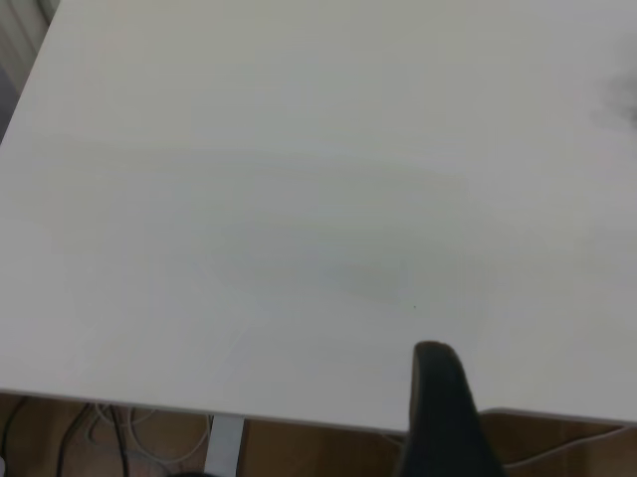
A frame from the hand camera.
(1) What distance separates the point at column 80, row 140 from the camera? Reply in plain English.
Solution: Measured from the camera, the point at column 80, row 140 is 57.6 cm away.
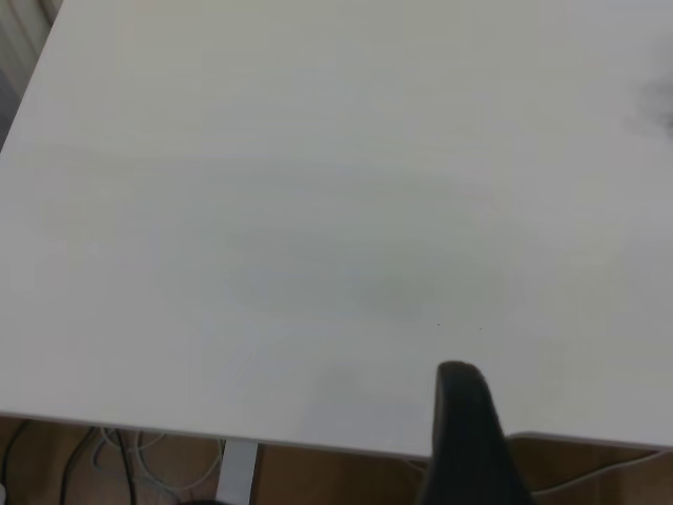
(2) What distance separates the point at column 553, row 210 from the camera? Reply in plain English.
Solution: Measured from the camera, the point at column 553, row 210 is 54.2 cm away.
